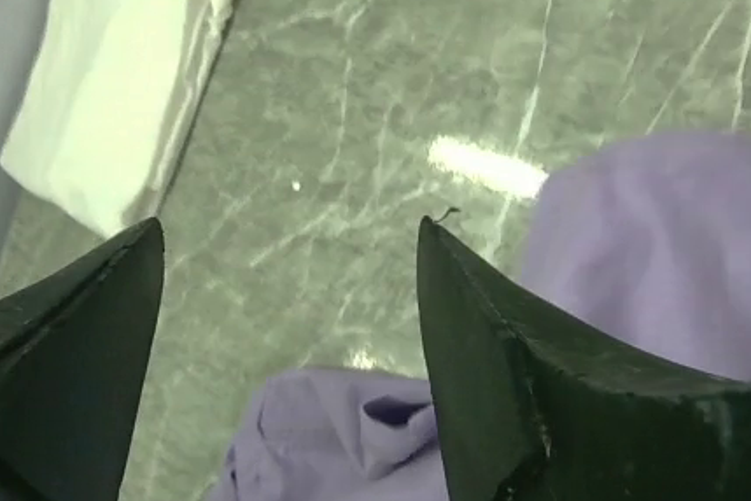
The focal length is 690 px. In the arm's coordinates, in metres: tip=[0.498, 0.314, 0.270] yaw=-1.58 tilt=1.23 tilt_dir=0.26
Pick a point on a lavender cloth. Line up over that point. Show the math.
Lavender cloth: at (695, 244)
Going straight down, the gripper lands at: (597, 291)
Gap right in the picture ~ 0.043 m
Gap up in the picture ~ 0.019 m
Picture right, in the arm's axes = (cos(yaw), sin(yaw)) = (cos(-1.58), sin(-1.58)) = (-0.009, -1.000)
Picture up, in the arm's axes = (-sin(yaw), cos(yaw)) = (1.000, -0.009)
Move = gap right * picture right + gap up * picture up = 0.043 * (-0.009, -1.000) + 0.019 * (1.000, -0.009) = (0.019, -0.043) m
Goal = tip + move = (0.498, 0.314) + (0.019, -0.043) = (0.517, 0.271) m
Length of the move = sqrt(0.019**2 + (-0.043)**2) = 0.047 m
Lined up already (within 0.02 m)? 0.047 >= 0.02, so no
